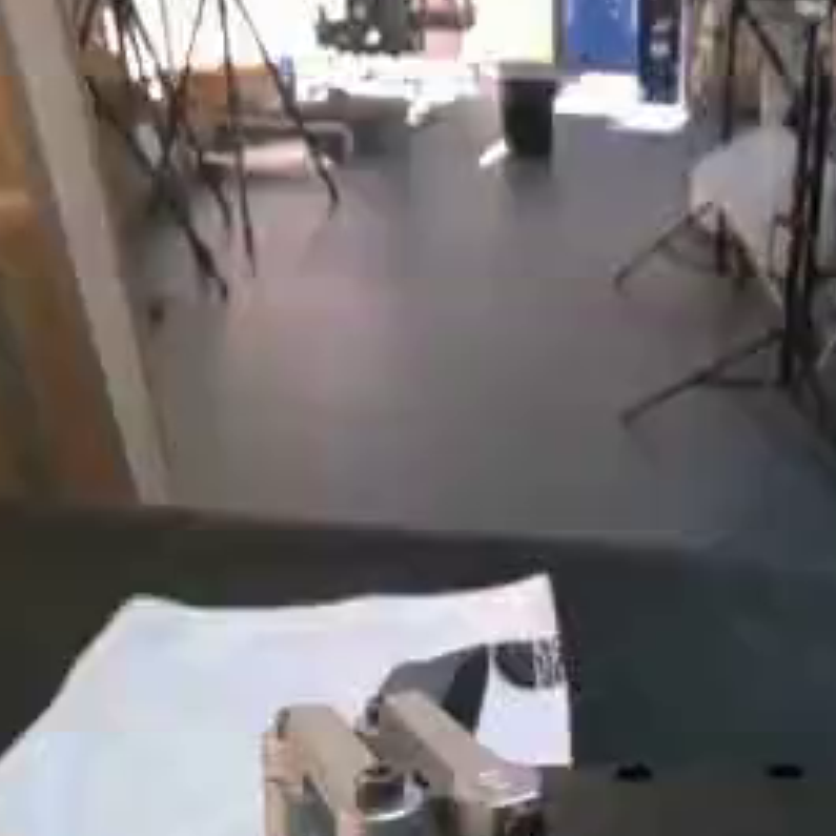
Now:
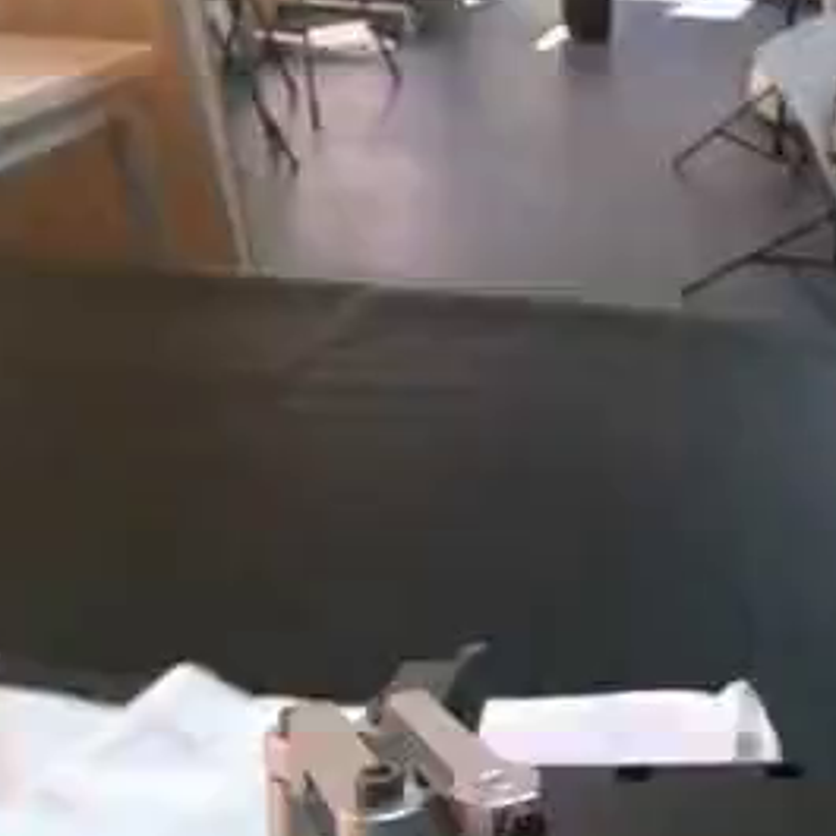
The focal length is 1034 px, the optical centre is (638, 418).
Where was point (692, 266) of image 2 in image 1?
[633, 390]
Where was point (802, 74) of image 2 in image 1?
[741, 189]
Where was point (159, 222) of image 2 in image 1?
[35, 384]
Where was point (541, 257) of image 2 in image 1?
[478, 382]
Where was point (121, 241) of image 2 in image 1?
out of view
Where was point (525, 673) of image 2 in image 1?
out of view
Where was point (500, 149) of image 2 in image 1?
[438, 269]
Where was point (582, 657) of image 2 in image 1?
out of view
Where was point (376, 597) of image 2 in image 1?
out of view
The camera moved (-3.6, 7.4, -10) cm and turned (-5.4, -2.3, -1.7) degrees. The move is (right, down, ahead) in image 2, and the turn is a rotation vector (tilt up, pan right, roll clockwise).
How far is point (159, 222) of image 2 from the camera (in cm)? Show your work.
Match in image 1: (35, 384)
Lens distortion: small
With the camera's turn undone = (35, 384) rotated by (5.4, 2.3, 1.7) degrees = (87, 271)
Shift in x = 87 - 159 = -72 px
Pixels from centre = 87 - 638 = -551 px
Depth = (focal length · move right - pixels from centre · move ahead) / shift = (1034 · (-3.6) - (-551) · (-10)) / (-72) = (-3722.4 - 5510) / (-72) = -9232.4 / (-72) = 128.2 cm
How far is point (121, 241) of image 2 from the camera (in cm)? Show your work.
Match in image 1: out of view, so can't triangulate
Estimated depth ≈ 130.4 cm
